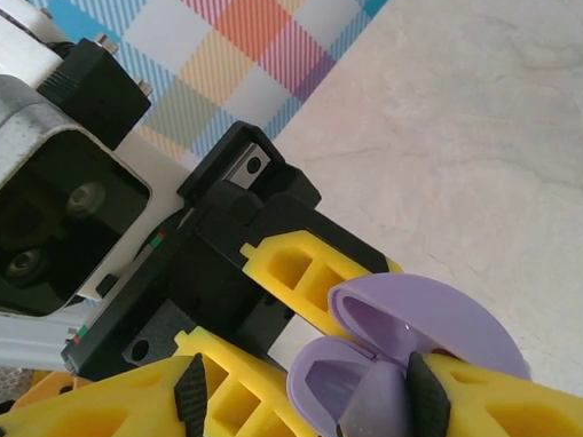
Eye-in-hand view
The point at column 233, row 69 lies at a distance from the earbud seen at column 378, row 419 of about 0.656 m.
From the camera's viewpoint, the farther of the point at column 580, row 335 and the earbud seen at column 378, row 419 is the point at column 580, row 335.
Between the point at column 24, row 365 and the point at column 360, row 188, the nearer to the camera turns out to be the point at column 24, row 365.
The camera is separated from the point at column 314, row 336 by 0.510 m.
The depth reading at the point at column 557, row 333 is 0.352 m.
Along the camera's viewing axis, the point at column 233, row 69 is 0.677 m out.
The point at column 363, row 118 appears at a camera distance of 0.592 m.
